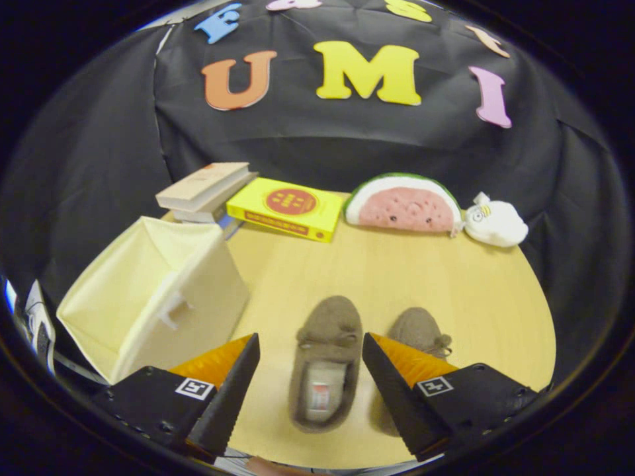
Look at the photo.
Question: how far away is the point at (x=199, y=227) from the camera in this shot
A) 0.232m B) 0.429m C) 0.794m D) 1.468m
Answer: A

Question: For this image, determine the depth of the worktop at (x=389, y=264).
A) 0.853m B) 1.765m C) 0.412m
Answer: C

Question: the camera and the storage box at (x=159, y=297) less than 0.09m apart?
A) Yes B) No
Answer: B

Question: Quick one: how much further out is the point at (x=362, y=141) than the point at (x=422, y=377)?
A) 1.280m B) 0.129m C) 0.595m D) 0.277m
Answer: C

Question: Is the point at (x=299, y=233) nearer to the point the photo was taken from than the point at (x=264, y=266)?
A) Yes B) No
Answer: B

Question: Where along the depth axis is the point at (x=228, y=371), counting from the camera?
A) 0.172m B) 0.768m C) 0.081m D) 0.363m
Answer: C

